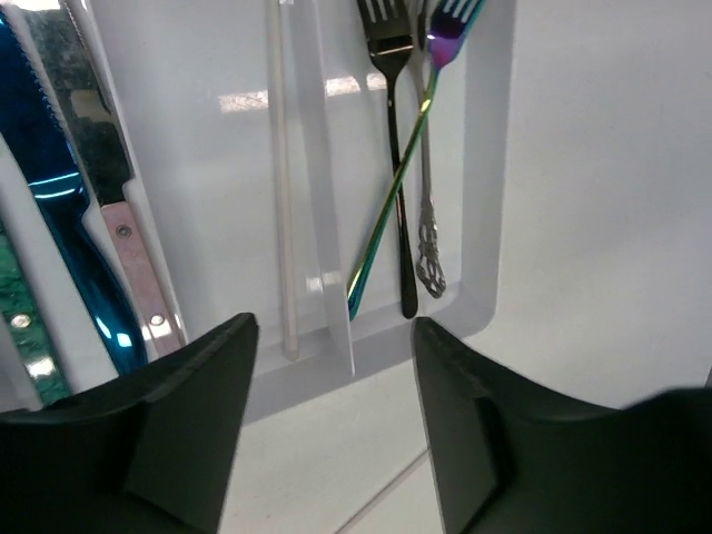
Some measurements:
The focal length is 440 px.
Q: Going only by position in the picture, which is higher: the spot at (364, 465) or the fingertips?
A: The fingertips.
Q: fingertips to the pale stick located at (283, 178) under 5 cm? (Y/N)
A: N.
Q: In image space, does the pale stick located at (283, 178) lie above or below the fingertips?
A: Above.
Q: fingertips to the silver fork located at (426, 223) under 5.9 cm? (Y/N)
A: N.
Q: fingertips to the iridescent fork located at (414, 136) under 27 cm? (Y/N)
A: Y.
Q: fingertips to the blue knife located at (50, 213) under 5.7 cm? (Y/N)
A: N.
